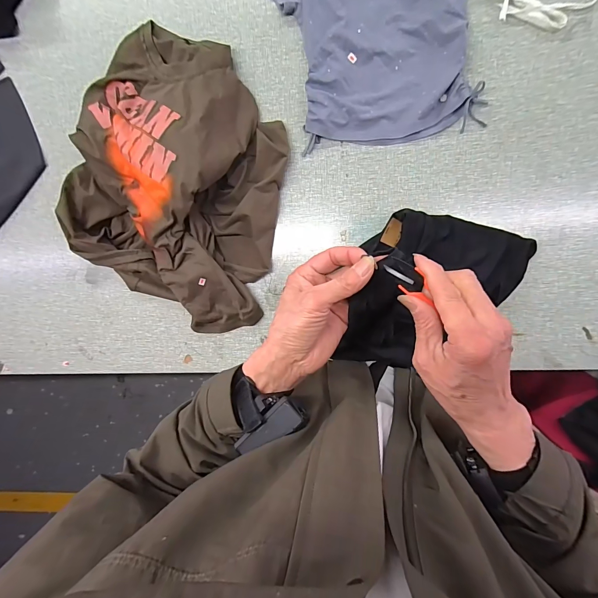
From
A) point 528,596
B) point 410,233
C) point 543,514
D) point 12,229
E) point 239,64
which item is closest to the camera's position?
point 528,596

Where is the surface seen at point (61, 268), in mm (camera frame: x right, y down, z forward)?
(-478, -61, 650)

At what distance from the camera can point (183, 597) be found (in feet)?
0.37

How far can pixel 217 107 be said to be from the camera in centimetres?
53.0

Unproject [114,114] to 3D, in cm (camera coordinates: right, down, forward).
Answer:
(-30.8, -30.7, 53.8)

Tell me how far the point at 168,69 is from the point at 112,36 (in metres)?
0.15

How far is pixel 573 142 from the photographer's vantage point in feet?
1.70

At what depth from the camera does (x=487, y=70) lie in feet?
1.73

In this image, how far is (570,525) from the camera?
26.2 cm

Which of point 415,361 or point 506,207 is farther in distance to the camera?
point 506,207

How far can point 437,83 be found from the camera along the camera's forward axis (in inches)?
20.78

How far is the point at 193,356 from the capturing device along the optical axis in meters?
0.63

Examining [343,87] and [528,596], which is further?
[343,87]

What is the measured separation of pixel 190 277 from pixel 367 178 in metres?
0.35

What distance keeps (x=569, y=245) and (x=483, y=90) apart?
0.955 feet

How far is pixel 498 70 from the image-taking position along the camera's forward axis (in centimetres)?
52.4

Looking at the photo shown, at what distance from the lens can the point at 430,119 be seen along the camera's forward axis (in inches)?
21.16

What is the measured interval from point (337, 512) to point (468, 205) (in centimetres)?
51.8

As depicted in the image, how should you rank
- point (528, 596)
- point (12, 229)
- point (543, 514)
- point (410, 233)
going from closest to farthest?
point (528, 596), point (543, 514), point (410, 233), point (12, 229)

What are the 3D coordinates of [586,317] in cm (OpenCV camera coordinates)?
(47.5, 3.0, 53.4)

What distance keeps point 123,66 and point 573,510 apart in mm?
867

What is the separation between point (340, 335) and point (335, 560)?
7.75 inches
